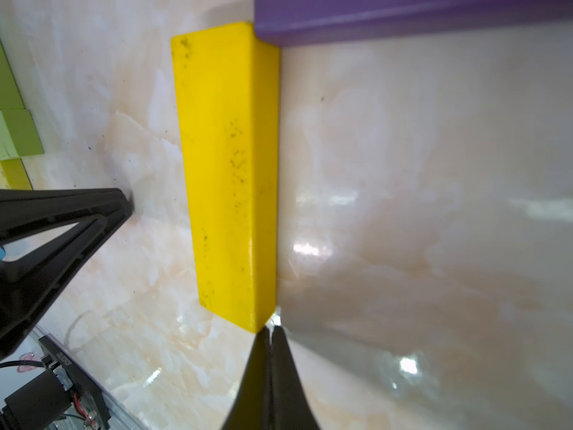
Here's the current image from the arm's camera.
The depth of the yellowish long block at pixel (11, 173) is 8 inches.
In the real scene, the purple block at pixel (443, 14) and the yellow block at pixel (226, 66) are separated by 2 inches, point to point.
